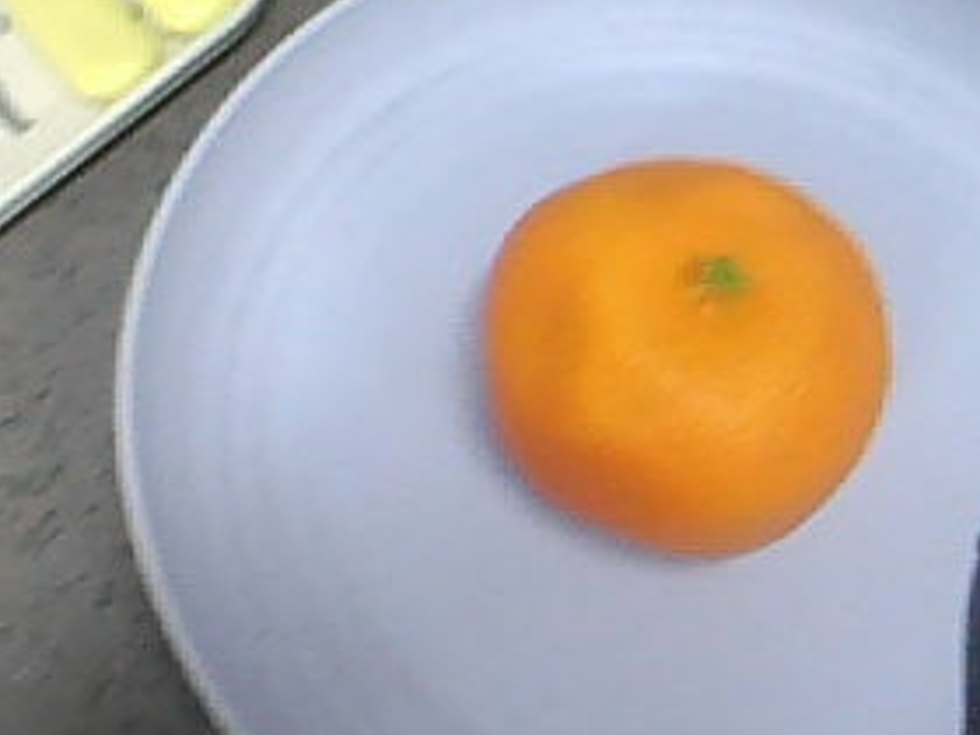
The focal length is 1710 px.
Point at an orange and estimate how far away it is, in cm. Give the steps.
Location: (684, 320)
Opposite edges: (484, 357), (887, 357)
Apparent size = 887 - 484 = 403 px
Physical size ≈ 7.0 cm
Depth = focal length * physical size / apparent size = 1710 * 7.0 / 403 = 29.7 cm
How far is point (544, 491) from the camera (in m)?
0.310
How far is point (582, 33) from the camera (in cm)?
36.9
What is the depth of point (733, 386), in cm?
28.2
